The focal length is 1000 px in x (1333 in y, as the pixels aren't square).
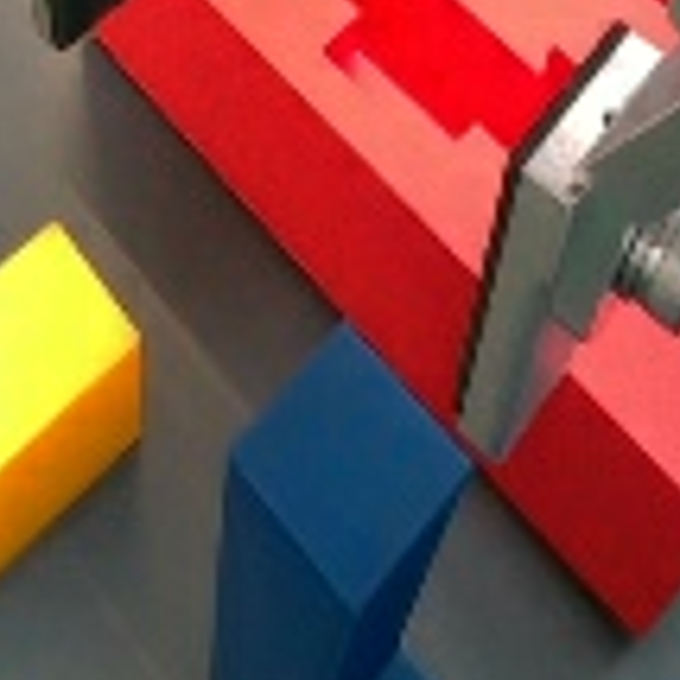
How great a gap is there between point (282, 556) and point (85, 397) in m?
0.09

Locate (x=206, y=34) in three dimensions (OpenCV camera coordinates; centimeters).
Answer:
(-3.9, -6.6, 28.3)

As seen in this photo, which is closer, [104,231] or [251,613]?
[251,613]

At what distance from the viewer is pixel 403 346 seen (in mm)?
284

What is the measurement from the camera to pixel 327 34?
275mm

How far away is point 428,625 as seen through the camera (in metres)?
0.27

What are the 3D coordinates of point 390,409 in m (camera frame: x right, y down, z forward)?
(0.008, 0.009, 0.174)

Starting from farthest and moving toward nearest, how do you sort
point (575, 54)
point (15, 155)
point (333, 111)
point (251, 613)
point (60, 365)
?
point (15, 155), point (575, 54), point (333, 111), point (60, 365), point (251, 613)

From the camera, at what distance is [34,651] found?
0.808 feet

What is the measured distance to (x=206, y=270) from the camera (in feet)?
0.99

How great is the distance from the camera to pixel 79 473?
0.26 metres

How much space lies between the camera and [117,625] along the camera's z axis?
0.25m

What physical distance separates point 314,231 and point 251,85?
0.04 metres

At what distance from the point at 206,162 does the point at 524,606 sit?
0.14 meters

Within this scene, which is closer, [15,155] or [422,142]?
[422,142]

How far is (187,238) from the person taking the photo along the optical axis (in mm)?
307

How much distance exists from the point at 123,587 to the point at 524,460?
0.11m

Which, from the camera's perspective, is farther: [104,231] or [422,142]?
[104,231]

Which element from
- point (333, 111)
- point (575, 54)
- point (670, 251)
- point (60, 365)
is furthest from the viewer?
point (575, 54)

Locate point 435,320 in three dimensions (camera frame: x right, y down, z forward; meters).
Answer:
(0.024, -0.004, 0.268)

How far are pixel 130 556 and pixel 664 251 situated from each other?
0.18 metres

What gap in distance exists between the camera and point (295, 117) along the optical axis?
27.1cm

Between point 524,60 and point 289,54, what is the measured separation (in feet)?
0.23
